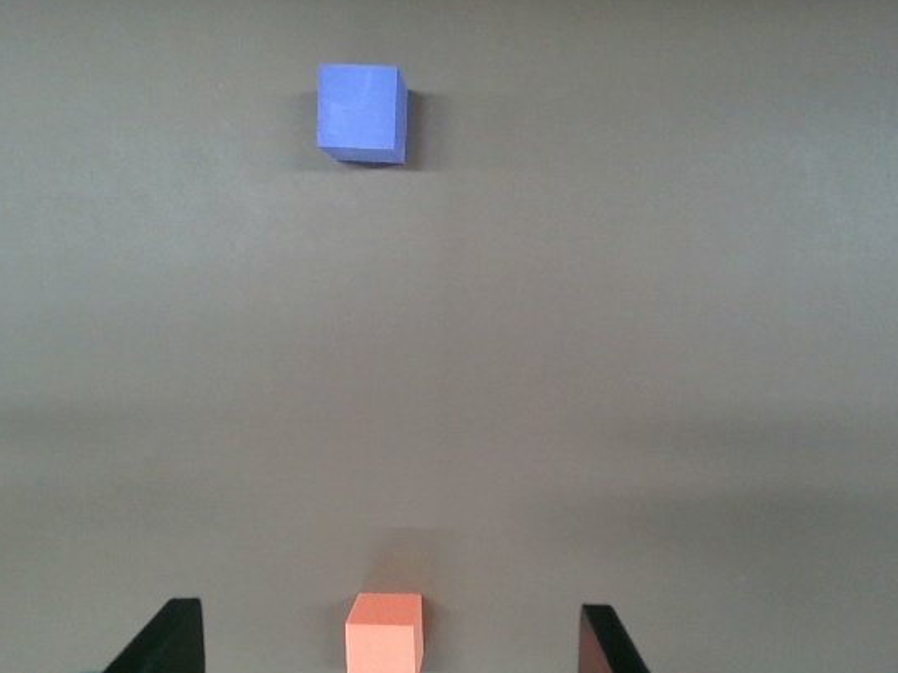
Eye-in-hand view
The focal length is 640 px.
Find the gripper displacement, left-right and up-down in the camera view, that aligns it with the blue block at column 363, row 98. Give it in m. left 0.043, up 0.234
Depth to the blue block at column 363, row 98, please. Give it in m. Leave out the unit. 0.474
